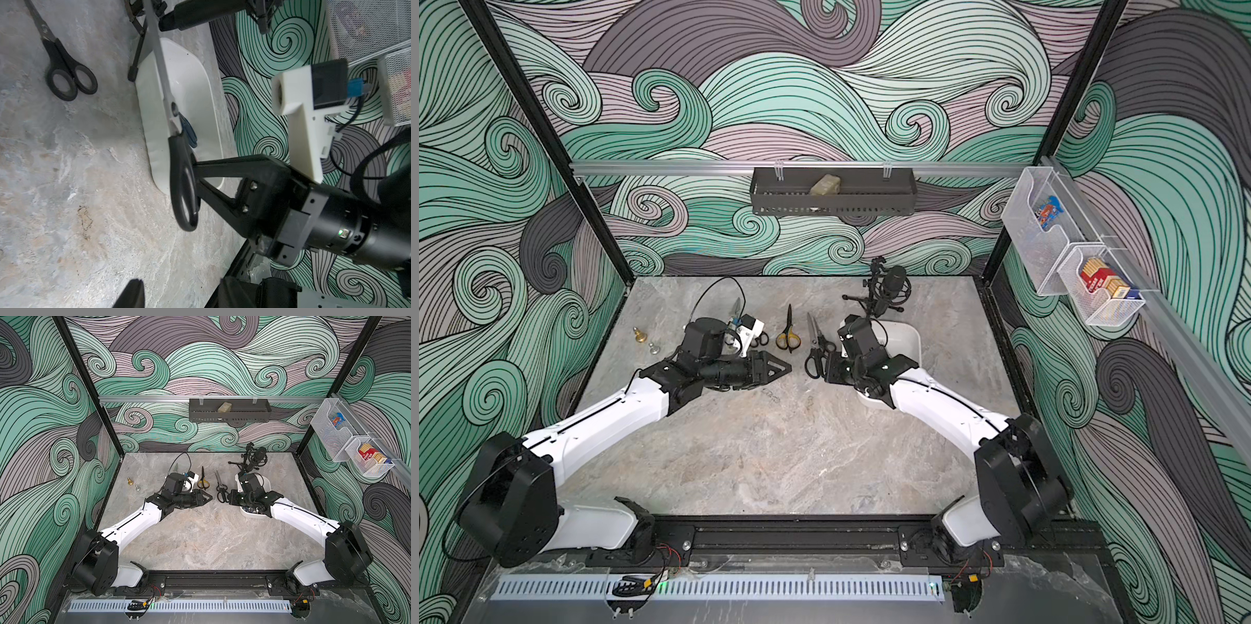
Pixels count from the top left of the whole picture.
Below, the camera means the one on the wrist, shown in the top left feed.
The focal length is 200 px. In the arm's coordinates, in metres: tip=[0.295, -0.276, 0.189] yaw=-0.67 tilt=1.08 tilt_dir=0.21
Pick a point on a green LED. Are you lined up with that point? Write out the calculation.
Green LED: at (341, 232)
Where the gripper would land, going straight down: (51, 261)
Offset right in the picture ≈ 0.135 m
Offset up in the picture ≈ 0.025 m
Picture right, in the arm's axes = (cos(yaw), sin(yaw)) = (cos(-0.67), sin(-0.67)) = (0.784, -0.621)
Picture up, in the arm's axes = (-sin(yaw), cos(yaw)) = (0.621, 0.784)
Move = offset right · picture right + offset up · picture up = 0.135 · (0.784, -0.621) + 0.025 · (0.621, 0.784) = (0.121, -0.064) m
Goal = tip + move = (0.295, -0.276) + (0.121, -0.064) = (0.416, -0.340) m
Distance to move = √(0.121² + (-0.064)²) = 0.137 m
Lined up (within 0.02 m)? 0.137 ≥ 0.02, so no
